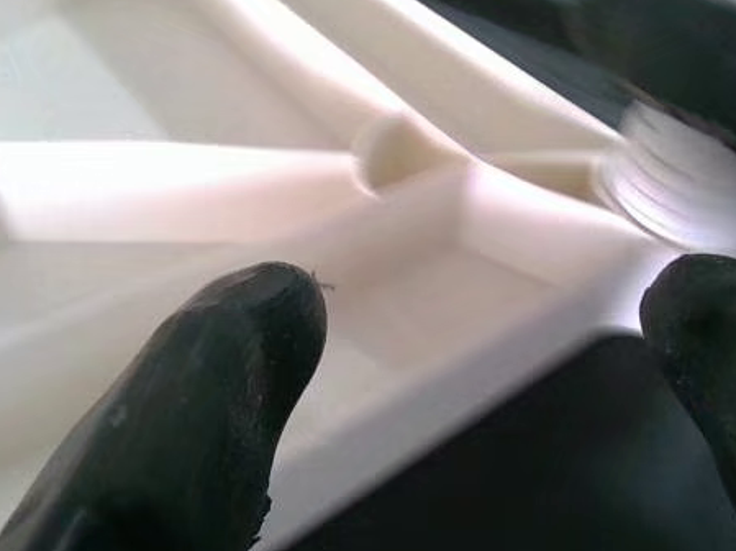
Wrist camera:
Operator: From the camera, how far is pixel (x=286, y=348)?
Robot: Depth: 3.4 in.
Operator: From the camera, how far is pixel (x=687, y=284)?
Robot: Depth: 3.4 in.
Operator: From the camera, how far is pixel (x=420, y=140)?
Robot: Depth: 7.6 in.
